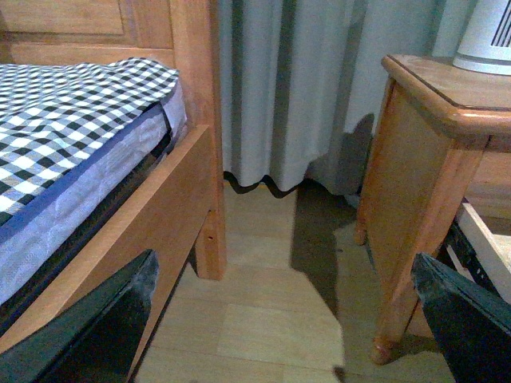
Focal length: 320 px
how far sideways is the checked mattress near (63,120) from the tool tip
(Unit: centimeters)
18.1 cm left.
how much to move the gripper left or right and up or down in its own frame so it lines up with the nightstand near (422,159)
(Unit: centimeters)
22.8 cm right, 11.0 cm down.
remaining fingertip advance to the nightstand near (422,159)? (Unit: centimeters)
33.5 cm.
